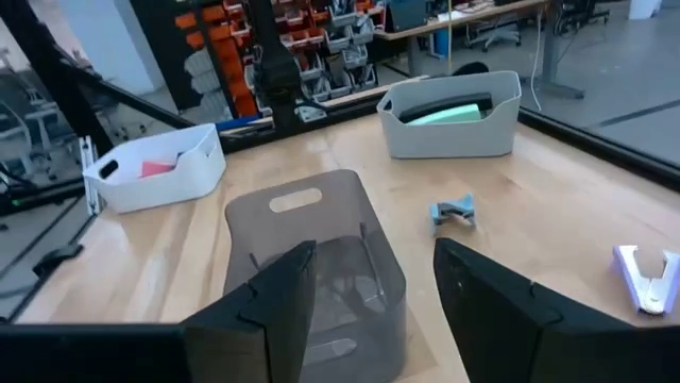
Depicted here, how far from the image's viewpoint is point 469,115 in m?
0.495

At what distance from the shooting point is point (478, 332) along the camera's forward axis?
79 mm

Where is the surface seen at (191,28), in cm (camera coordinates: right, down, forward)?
(-109.5, -120.9, 248.8)

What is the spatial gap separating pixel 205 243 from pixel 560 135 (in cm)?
50.6

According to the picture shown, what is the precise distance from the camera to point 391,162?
0.531m

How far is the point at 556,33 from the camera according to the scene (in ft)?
8.907

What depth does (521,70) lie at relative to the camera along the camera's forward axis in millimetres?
3345

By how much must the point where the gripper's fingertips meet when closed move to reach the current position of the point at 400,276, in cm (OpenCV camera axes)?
(2.8, 3.5, 11.6)

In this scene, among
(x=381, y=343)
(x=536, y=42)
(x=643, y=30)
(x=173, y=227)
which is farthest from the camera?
(x=536, y=42)

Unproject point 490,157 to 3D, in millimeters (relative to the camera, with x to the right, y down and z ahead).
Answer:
(208, -50, 479)

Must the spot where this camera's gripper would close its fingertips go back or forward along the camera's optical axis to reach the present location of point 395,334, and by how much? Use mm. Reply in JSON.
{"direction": "forward", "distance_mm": 102}

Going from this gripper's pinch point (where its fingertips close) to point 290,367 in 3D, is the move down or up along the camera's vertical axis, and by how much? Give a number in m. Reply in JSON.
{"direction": "down", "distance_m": 0.019}

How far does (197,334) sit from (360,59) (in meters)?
2.400

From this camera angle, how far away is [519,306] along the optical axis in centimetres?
6.4

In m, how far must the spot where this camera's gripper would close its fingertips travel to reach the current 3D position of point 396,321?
0.114

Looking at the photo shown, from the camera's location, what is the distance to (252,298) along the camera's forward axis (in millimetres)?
67

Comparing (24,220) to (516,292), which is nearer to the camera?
(516,292)

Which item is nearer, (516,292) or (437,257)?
(516,292)

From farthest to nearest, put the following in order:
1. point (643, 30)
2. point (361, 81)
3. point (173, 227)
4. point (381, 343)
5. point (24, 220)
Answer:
1. point (643, 30)
2. point (24, 220)
3. point (361, 81)
4. point (173, 227)
5. point (381, 343)

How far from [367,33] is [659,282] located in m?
2.195

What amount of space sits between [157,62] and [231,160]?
4.374 metres

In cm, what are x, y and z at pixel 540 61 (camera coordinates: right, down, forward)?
(178.6, -119.3, 306.3)

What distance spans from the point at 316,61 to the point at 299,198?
209.2 centimetres

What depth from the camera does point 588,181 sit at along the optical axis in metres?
0.388

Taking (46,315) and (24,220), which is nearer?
(46,315)

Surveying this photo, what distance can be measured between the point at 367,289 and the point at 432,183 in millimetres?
195

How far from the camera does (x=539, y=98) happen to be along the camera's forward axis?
278.7cm
